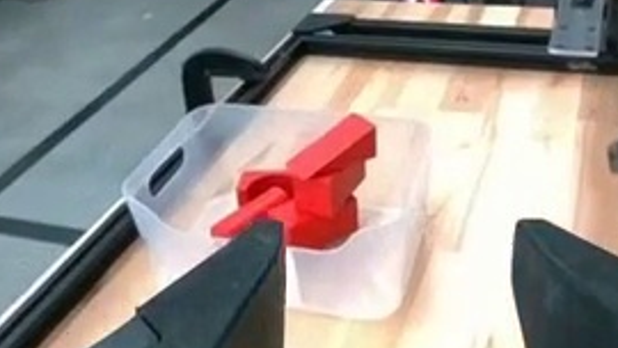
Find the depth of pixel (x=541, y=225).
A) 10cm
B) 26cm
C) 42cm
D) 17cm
A) 10cm
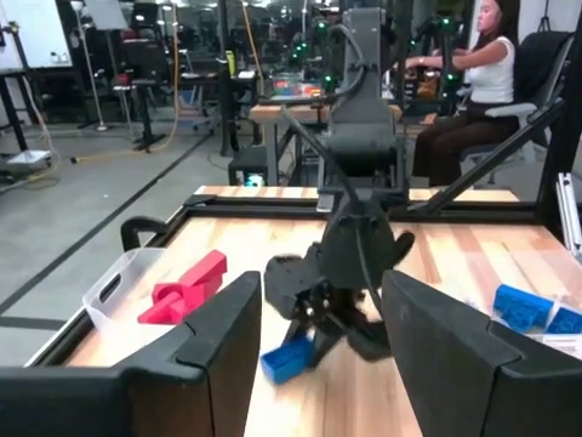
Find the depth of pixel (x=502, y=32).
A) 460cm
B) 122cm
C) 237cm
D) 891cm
C) 237cm
